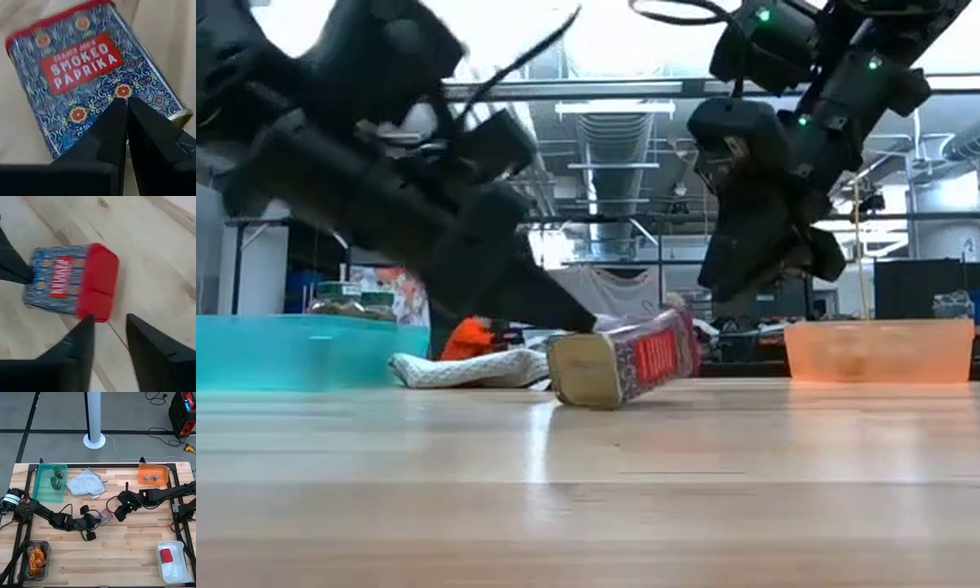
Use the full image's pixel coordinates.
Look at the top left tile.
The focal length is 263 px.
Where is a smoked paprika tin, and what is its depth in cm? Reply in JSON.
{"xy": [91, 77], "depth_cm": 12.0}
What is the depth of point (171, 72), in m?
0.169
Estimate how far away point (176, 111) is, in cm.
10.8
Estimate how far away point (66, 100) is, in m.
0.114
